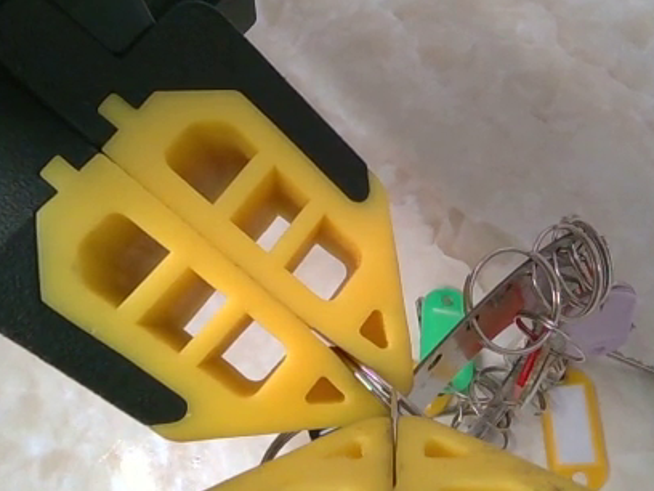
How far would my fingertips travel in a straight line to get to the yellow tag located at (x=573, y=422)?
1) 18 cm
2) 76 cm
3) 159 cm
4) 37 cm
1
Find the distance between the green tag located at (x=441, y=308) and the camera.
1) 27 cm
2) 41 cm
1
Do you need to move left to be aligned with the green tag located at (x=441, y=308)?
1) Yes
2) No
2
